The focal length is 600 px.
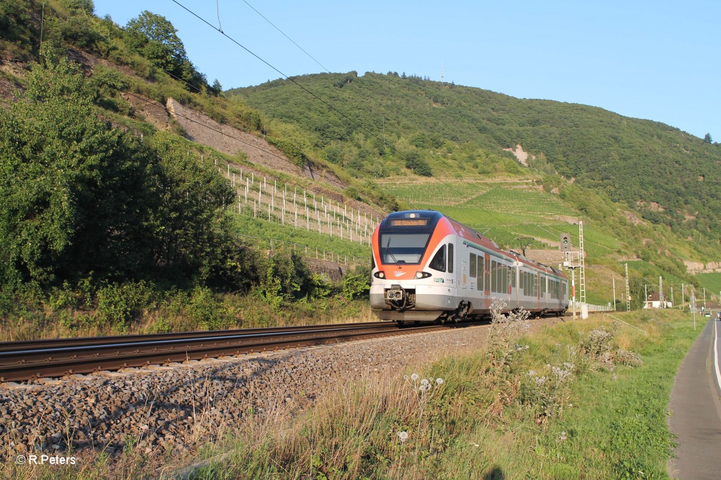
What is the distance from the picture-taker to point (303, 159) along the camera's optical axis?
73812 millimetres

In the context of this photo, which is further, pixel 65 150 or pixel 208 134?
pixel 208 134

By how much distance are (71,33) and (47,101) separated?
40.5 m

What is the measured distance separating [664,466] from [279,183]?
1934 inches

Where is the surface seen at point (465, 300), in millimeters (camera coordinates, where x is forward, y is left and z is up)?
(20562, -3588, -2075)

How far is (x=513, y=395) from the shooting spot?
10758 millimetres

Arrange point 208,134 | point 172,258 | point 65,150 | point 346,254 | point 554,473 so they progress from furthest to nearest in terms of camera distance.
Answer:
point 208,134
point 346,254
point 172,258
point 65,150
point 554,473

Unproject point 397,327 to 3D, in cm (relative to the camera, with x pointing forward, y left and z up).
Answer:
(2158, -132, -312)

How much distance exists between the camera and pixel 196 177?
855 inches

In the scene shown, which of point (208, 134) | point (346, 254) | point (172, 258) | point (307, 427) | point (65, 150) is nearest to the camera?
point (307, 427)

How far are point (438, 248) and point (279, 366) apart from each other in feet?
31.5

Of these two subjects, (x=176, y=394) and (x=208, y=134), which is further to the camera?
(x=208, y=134)

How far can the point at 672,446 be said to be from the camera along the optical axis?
984 centimetres

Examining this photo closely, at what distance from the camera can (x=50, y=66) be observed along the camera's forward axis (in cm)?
1988

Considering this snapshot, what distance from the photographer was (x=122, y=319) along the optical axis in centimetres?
1689

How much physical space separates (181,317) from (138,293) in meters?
1.55

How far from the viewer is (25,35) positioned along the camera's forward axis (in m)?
44.8

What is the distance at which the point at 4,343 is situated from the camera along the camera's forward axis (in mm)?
11531

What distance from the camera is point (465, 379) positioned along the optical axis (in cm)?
1017

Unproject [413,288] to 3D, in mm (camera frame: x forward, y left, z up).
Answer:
(18469, -1607, -1478)

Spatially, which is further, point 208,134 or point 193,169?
point 208,134

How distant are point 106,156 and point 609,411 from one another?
14.4 metres

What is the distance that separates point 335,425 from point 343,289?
2300 centimetres
